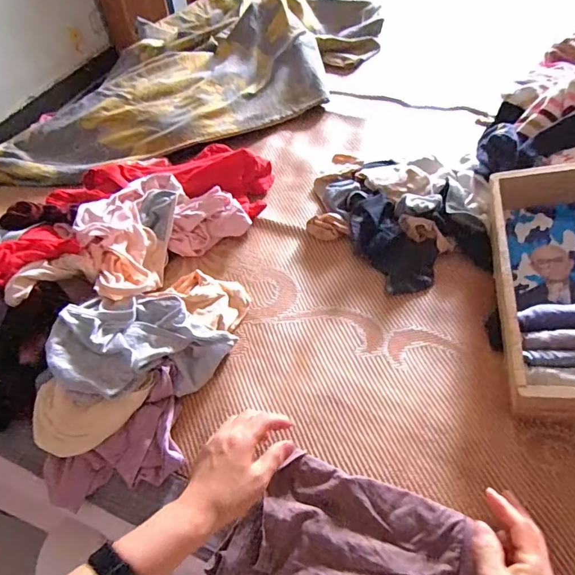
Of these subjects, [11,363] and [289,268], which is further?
[289,268]

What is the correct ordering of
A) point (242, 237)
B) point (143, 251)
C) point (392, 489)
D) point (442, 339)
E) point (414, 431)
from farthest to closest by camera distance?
point (242, 237), point (143, 251), point (442, 339), point (414, 431), point (392, 489)

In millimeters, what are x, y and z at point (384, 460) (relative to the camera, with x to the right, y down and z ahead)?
(118, 211, 520)

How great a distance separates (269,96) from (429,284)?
604 millimetres

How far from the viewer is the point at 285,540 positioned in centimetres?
45.3

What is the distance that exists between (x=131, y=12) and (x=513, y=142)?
2292 millimetres

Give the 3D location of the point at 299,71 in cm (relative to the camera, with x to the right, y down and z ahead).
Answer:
(2.8, -52.4, 103.9)

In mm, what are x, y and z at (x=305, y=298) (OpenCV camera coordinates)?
(28, 17, 667)

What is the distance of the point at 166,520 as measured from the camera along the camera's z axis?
0.385 metres

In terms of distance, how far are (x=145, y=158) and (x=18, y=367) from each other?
493 millimetres

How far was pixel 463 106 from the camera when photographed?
0.999 m

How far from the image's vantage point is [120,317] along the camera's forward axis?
53.4 centimetres

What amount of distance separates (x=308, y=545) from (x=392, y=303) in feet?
1.146

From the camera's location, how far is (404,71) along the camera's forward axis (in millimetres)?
1107

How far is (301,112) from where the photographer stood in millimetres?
981

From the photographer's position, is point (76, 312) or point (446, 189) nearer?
point (76, 312)

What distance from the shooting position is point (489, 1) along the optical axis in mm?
1384

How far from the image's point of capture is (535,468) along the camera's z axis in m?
0.499

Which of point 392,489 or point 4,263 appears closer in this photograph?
point 392,489

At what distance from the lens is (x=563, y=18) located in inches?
49.67

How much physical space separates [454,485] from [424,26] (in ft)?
4.203

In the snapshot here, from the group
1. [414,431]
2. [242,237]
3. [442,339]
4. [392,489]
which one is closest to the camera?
[392,489]

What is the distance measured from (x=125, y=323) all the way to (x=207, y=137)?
52.1 cm
